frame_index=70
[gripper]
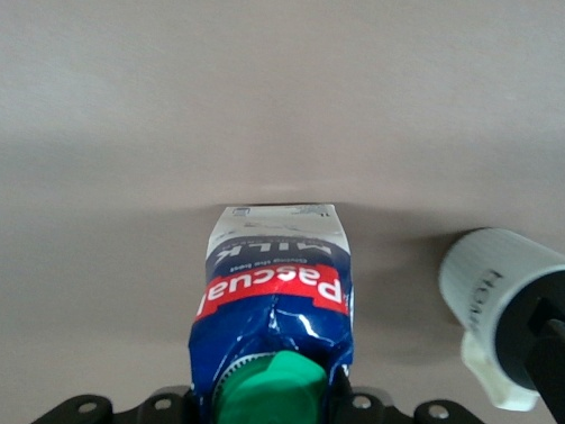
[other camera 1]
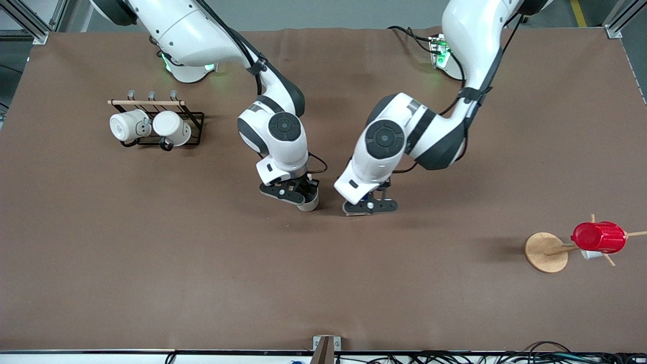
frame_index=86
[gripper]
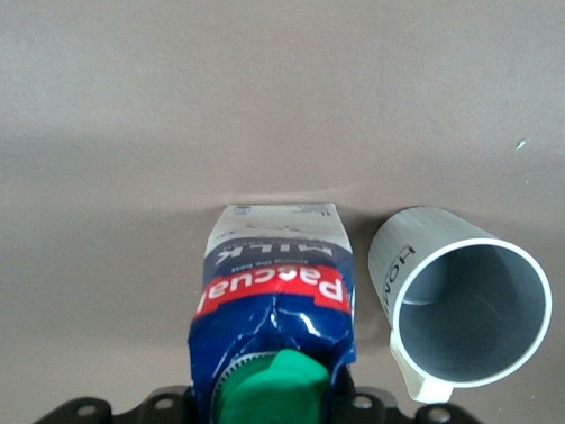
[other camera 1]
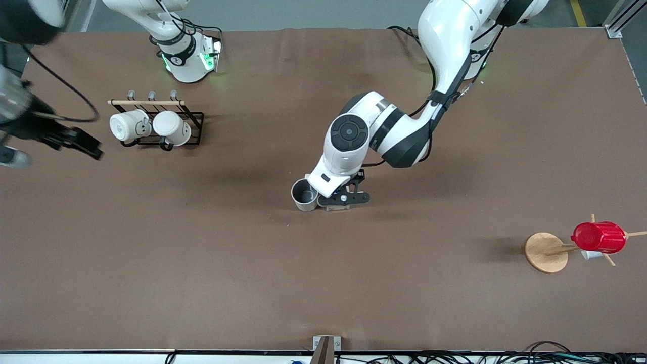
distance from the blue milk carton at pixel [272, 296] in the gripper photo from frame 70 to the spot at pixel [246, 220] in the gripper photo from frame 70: 10 centimetres
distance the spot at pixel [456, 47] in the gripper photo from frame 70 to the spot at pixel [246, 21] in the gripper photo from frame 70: 15 centimetres
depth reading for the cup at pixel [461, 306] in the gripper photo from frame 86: 28 centimetres
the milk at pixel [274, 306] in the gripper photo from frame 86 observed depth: 13 centimetres
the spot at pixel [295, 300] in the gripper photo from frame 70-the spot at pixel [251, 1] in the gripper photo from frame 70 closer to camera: the spot at pixel [295, 300] in the gripper photo from frame 70
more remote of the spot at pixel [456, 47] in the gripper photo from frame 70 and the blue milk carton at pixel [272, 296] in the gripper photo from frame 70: the spot at pixel [456, 47] in the gripper photo from frame 70
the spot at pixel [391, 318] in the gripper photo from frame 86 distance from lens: 22 centimetres
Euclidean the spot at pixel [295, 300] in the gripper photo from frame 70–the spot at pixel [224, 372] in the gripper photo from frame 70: 3 centimetres
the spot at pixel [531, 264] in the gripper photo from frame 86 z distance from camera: 20 centimetres
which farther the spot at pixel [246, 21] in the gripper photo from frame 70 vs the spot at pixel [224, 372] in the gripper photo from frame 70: the spot at pixel [246, 21] in the gripper photo from frame 70
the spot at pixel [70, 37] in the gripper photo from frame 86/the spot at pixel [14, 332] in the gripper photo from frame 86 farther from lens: the spot at pixel [14, 332] in the gripper photo from frame 86
